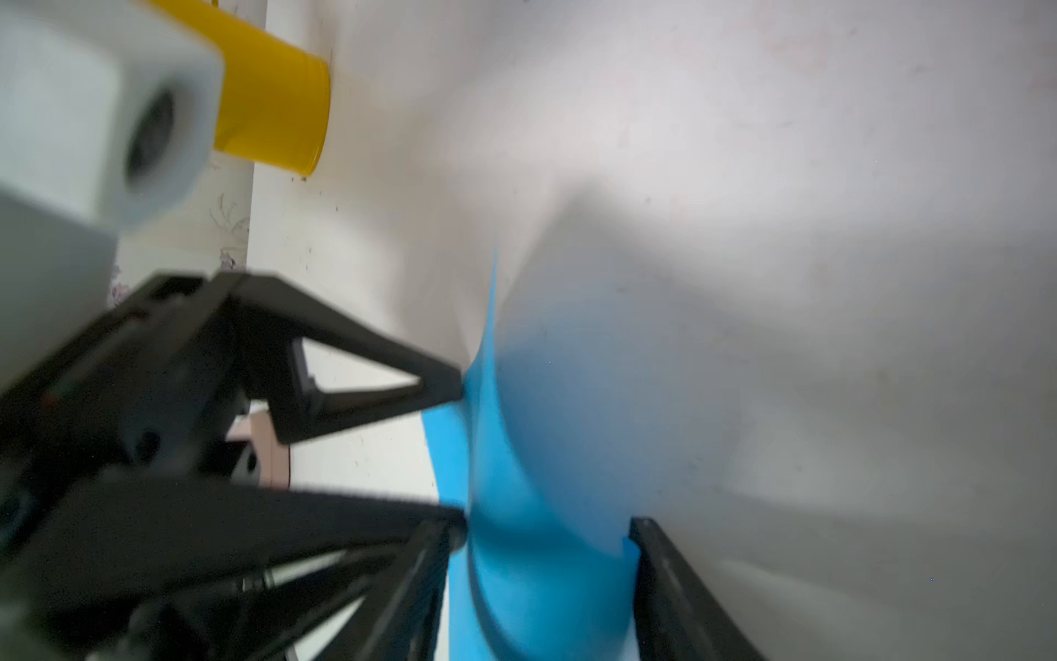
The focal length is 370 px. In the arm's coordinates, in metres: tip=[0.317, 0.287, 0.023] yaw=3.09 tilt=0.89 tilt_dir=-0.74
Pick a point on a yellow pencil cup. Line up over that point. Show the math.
Yellow pencil cup: pixel (273, 118)
Where the gripper would land: (591, 509)
Gap right in the picture ≈ -0.255 m
Gap up in the picture ≈ 0.201 m
Picture right, in the arm's axes = (cos(yaw), sin(yaw)) = (cos(3.09), sin(3.09)) = (-0.999, 0.052)
Picture up, in the arm's axes = (-sin(yaw), cos(yaw)) = (-0.052, -0.999)
Move = gap right × picture right + gap up × picture up = -0.255 × (-0.999, 0.052) + 0.201 × (-0.052, -0.999) = (0.244, -0.214) m
Target = tip + move = (0.317, 0.287) + (0.244, -0.214) = (0.561, 0.073) m
Length of the move = √(0.244² + (-0.214)²) = 0.325 m
Lined up before moving (within 0.02 m)? 0.325 ≥ 0.02, so no
